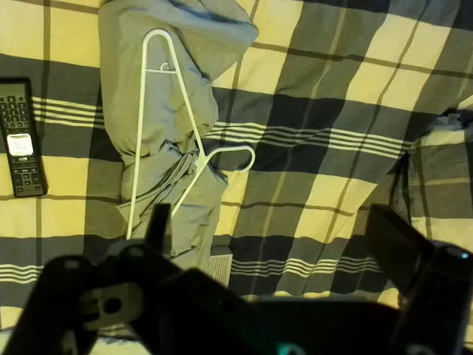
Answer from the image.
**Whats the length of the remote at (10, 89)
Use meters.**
Roughly 0.190m

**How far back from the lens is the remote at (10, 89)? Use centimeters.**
Roughly 52.8cm

